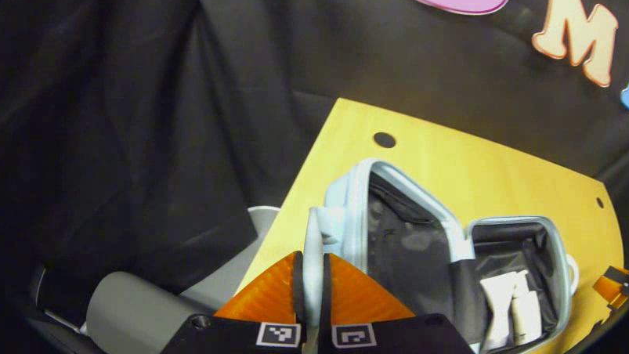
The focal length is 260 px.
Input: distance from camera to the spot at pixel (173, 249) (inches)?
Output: The spot at pixel (173, 249) sits about 27.7 inches away.
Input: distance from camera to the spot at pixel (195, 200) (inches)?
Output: The spot at pixel (195, 200) sits about 27.4 inches away.
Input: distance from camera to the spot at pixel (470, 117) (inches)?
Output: The spot at pixel (470, 117) sits about 21.2 inches away.
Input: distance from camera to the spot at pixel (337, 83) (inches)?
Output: The spot at pixel (337, 83) sits about 23.0 inches away.
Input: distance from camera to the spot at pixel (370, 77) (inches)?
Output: The spot at pixel (370, 77) sits about 21.4 inches away.
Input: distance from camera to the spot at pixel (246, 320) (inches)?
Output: The spot at pixel (246, 320) sits about 2.8 inches away.
